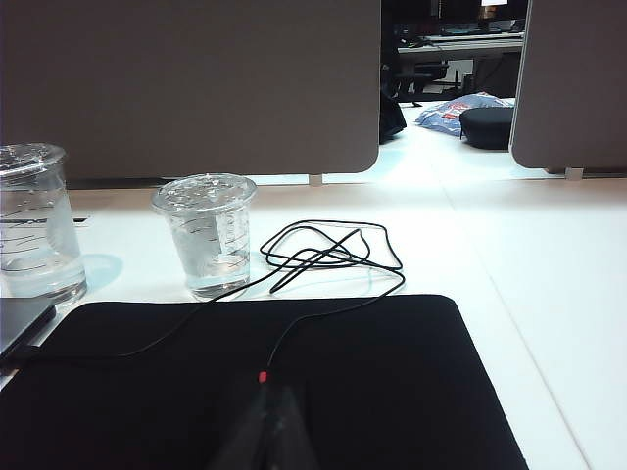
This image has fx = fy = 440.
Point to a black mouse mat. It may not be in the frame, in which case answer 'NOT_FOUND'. column 295, row 363
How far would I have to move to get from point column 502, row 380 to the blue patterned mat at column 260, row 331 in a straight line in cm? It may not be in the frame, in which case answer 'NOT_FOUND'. NOT_FOUND
